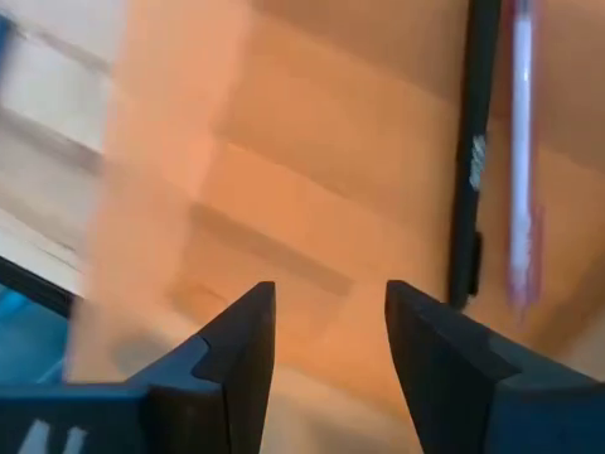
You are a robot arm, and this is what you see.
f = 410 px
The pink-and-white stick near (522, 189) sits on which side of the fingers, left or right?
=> Right
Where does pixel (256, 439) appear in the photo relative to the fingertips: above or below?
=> Below
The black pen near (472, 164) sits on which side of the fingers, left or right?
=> Right
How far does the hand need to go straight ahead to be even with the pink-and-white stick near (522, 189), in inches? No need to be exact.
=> 2in
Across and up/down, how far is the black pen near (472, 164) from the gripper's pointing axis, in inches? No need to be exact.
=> 2in right and 1in up
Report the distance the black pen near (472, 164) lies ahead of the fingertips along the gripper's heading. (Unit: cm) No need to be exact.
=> 6cm
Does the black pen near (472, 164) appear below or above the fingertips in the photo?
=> Above
